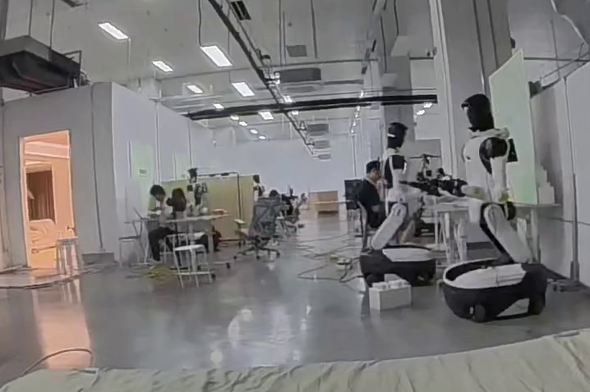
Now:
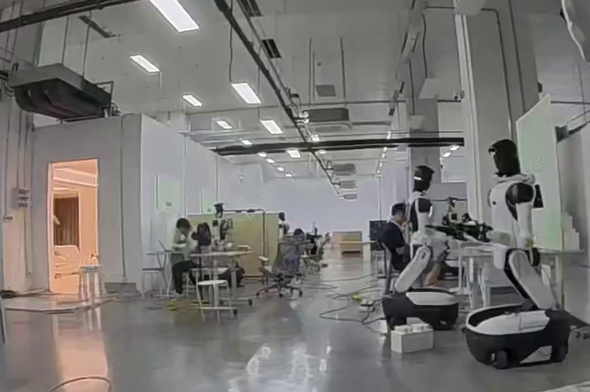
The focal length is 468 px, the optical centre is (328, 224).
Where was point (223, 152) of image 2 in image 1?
[195, 117]
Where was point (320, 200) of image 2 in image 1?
[294, 161]
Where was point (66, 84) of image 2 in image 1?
[34, 56]
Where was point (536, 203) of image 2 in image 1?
[510, 157]
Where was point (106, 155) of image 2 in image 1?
[77, 125]
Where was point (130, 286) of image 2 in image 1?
[107, 256]
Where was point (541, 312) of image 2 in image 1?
[517, 265]
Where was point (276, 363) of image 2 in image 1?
[256, 325]
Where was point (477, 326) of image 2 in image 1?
[454, 281]
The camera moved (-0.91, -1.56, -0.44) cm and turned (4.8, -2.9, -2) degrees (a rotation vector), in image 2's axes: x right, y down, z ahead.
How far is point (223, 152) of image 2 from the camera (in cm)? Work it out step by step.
Same point in image 1: (195, 117)
Lens distortion: small
Without the rotation = (195, 117) rotated by (-4.8, 2.9, 2) degrees = (225, 155)
Shift in y = 155 - 152 = 3 px, too small to triangulate
Depth ≈ 837.2 cm
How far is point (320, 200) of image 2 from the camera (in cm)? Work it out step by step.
Same point in image 1: (294, 161)
Lens distortion: small
Without the rotation = (294, 161) rotated by (-4.8, 2.9, 2) degrees = (319, 200)
Shift in x = 319 - 320 = -1 px, too small to triangulate
Depth ≈ 817.2 cm
